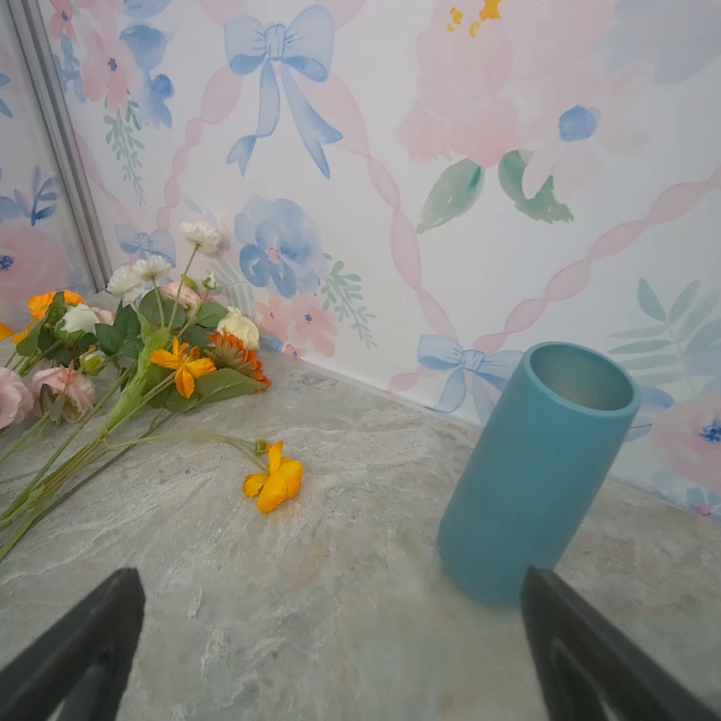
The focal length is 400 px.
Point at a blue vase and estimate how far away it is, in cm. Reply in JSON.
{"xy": [545, 452], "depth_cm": 26.4}
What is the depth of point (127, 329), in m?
0.55
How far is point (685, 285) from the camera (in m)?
0.38
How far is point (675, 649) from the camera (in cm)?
34.2
